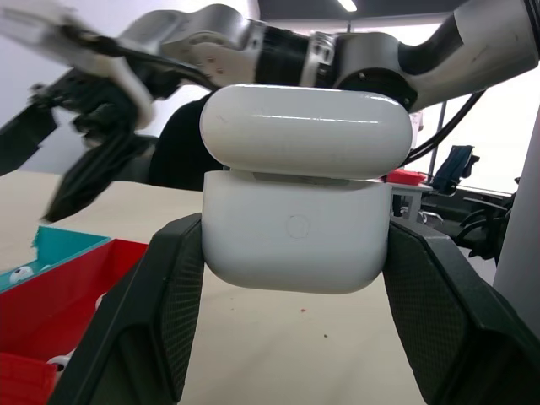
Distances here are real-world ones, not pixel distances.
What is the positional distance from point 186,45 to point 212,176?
0.215 m

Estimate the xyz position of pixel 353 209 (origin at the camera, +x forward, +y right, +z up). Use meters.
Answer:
(0.084, 0.021, -0.002)

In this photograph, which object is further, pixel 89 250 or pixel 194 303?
pixel 89 250

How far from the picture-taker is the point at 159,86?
27.1 cm

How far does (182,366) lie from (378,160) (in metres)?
0.063

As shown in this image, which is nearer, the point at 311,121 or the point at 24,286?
the point at 311,121

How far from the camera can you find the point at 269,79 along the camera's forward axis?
0.906 ft

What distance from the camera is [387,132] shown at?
0.076m

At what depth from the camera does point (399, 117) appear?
0.252 feet

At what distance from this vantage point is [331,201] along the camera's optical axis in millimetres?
85

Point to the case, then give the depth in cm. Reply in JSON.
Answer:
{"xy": [295, 229], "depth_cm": 8.5}

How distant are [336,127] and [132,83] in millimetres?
217

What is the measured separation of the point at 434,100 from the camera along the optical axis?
27.6 cm

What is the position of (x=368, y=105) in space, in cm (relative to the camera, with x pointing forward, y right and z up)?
(7.7, 2.3, 2.3)

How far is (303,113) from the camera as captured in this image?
76 mm

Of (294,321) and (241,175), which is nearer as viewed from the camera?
(241,175)

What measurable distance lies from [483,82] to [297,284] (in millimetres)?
263

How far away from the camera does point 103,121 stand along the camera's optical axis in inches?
9.09
